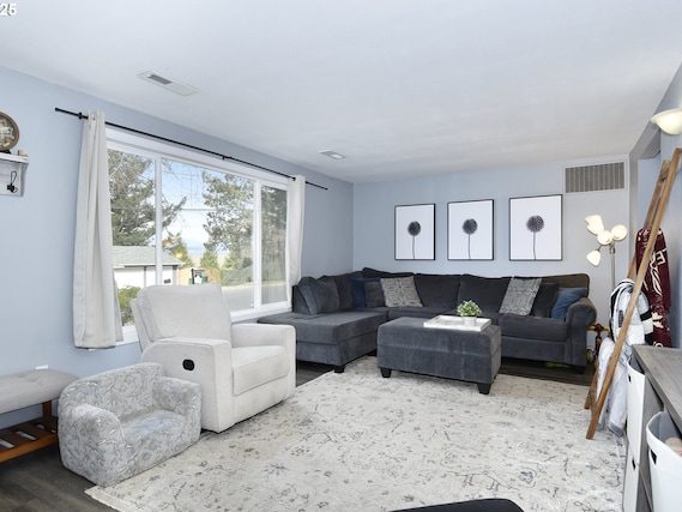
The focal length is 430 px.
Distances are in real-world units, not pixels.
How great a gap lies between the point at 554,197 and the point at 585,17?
3.64 meters

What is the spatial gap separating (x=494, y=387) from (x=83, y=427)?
3.21 meters

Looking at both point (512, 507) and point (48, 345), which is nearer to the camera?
point (512, 507)

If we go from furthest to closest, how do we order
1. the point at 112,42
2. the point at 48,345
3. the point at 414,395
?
the point at 414,395 > the point at 48,345 > the point at 112,42

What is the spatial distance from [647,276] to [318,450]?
7.83ft

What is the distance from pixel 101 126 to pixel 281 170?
2469 millimetres

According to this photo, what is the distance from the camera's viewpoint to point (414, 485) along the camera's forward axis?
7.32 ft

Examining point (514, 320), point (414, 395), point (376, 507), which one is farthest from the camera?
point (514, 320)

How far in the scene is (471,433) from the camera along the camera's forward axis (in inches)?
113

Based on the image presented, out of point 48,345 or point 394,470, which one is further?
point 48,345

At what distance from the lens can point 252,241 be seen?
16.9ft

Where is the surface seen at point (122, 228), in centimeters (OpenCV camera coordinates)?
(-185, -23, 363)

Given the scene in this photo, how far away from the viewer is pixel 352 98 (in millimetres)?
3343

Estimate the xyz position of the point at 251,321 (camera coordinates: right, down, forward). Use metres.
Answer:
(-1.03, 0.75, 4.88)

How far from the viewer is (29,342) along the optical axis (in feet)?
9.69

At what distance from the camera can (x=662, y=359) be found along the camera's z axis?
5.74 feet

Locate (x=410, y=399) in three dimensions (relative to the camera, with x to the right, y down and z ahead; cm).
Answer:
(58, 120, 355)

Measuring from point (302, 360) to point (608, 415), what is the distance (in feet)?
9.36

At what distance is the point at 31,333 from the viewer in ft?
9.74

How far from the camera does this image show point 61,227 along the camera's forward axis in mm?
3154

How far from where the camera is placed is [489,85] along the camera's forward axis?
3.08 meters

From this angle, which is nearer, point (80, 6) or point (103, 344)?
point (80, 6)

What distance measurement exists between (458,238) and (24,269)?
505 centimetres
